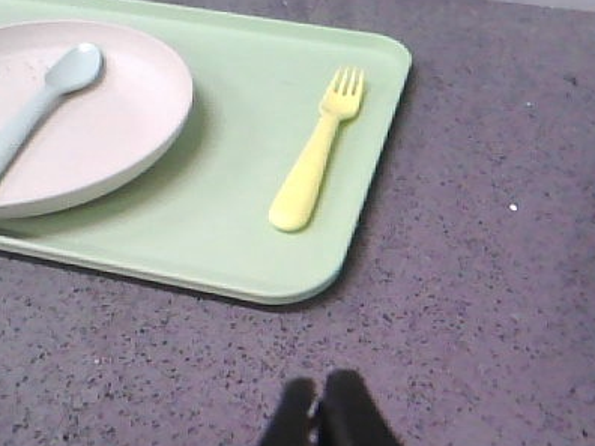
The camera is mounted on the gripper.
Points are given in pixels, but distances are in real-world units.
How long would a straight line from point (132,397) to point (248,149) be? -> 18.5 cm
Tell me how far it is between point (215,337) and point (60,203). -> 11.2 cm
quick q: point (60,203) under 20 cm from the cam? Return a boolean. -> false
